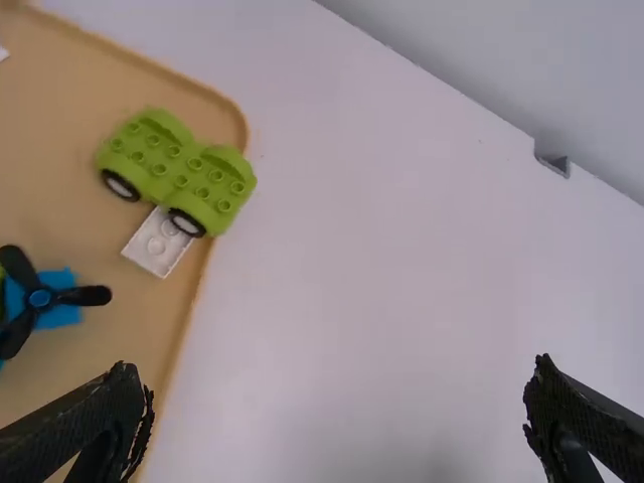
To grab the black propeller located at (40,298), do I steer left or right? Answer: Left, as far as I can tell.
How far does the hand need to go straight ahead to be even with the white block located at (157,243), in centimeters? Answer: Estimated 16.4 centimeters.
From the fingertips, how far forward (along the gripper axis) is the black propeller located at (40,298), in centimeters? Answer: 10.7 centimeters more.
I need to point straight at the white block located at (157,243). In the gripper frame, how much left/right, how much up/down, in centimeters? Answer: In the tool frame, pointing the fingers straight at the white block located at (157,243) calls for a shift of 11.6 centimeters to the left and 4.1 centimeters down.
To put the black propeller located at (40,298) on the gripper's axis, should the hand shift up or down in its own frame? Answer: For pointing at the black propeller located at (40,298), the required vertical shift in the end effector's frame is down.
